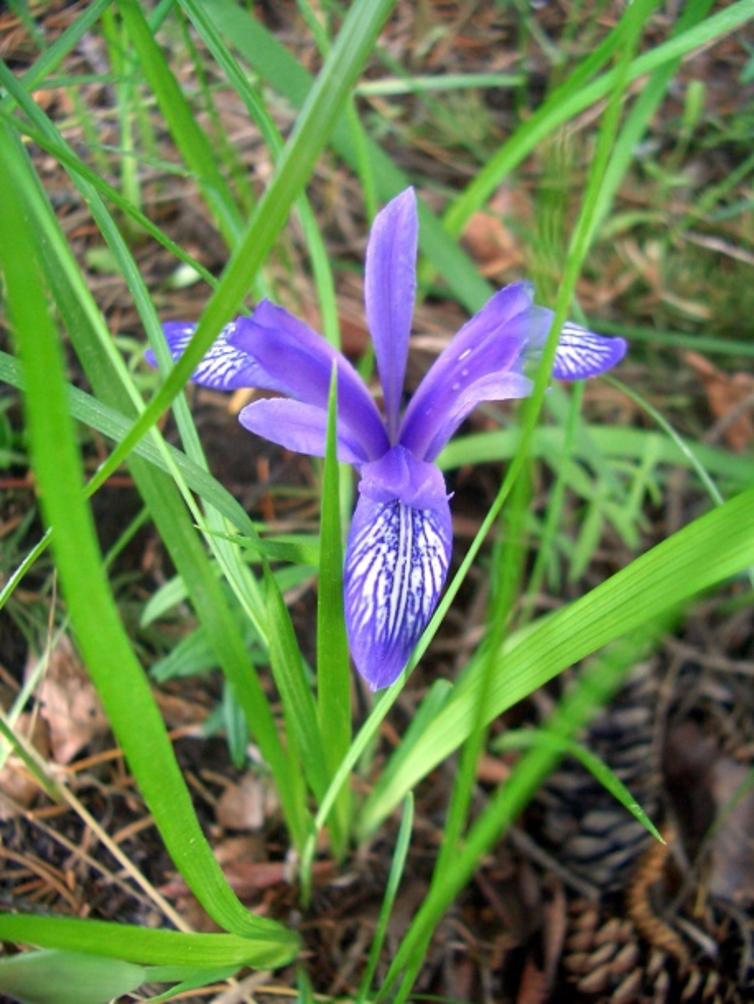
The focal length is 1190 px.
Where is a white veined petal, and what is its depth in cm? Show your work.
Position in the image: (392, 585)
Edges: (372, 688), (409, 506)
Span in the image = √((409 - 372)² + (688 - 506)²) = 186 px
Real span ≈ 2.1 cm
Depth = focal length · real span / span in the image = 1190 · 2.1 / 186 = 13.4 cm
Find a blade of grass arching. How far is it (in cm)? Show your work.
Position in the image: (333, 632)
Edges: (333, 369), (336, 856)
Span in the image = √((336 - 333)² + (856 - 369)²) = 487 px
Real span ≈ 5.3 cm
Depth = focal length · real span / span in the image = 1190 · 5.3 / 487 = 13.0 cm
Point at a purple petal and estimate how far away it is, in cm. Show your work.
Position in the image: (390, 297)
Edges: (390, 438), (407, 188)
Span in the image = √((407 - 390)² + (438 - 188)²) = 251 px
Real span ≈ 3.1 cm
Depth = focal length · real span / span in the image = 1190 · 3.1 / 251 = 14.7 cm
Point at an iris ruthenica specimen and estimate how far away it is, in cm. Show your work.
Position in the image: (392, 436)
Edges: (372, 688), (412, 190)
Span in the image = √((412 - 372)² + (688 - 190)²) = 500 px
Real span ≈ 6.0 cm
Depth = focal length · real span / span in the image = 1190 · 6.0 / 500 = 14.3 cm
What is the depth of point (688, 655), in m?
0.204
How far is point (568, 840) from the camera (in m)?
0.182
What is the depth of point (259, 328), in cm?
13.9
